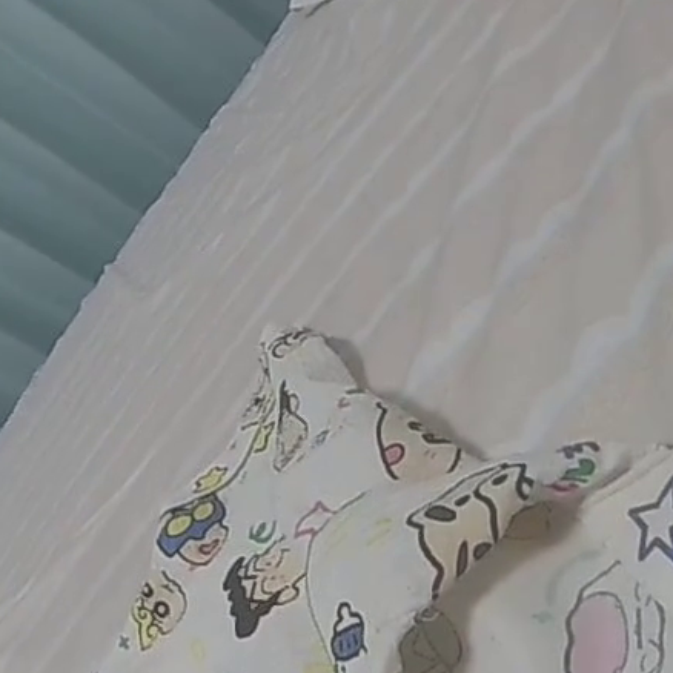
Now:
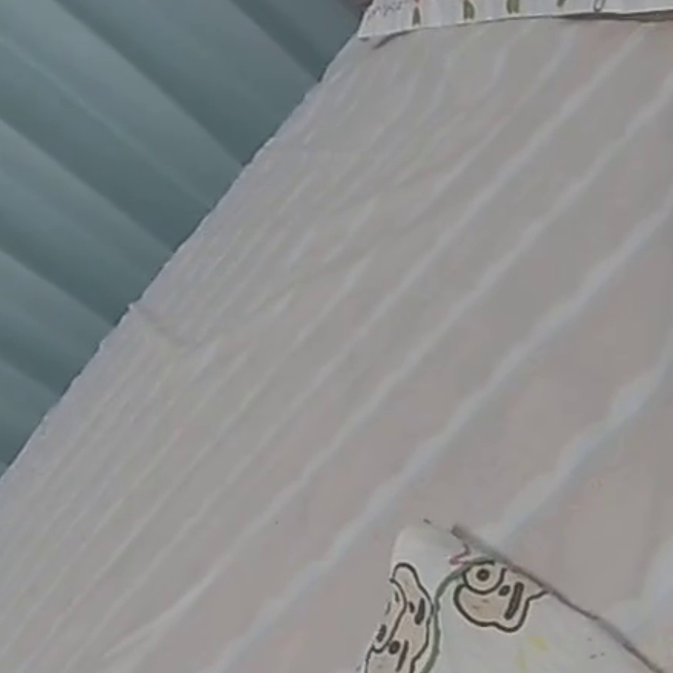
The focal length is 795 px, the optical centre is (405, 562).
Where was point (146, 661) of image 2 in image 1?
[100, 533]
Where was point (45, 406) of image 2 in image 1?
[34, 365]
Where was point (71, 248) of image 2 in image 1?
[54, 219]
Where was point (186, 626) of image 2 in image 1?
[129, 499]
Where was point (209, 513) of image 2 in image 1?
[151, 414]
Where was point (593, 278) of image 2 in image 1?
[413, 183]
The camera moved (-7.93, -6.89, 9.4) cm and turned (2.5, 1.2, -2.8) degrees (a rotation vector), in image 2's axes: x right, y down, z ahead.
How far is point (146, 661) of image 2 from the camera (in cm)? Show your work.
Same point in image 1: (100, 533)
Lens distortion: too large to triangulate
Depth by eye ≈ 47.3 cm
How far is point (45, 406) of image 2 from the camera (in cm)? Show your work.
Same point in image 1: (34, 365)
Lens distortion: too large to triangulate
Depth by eye ≈ 143.5 cm
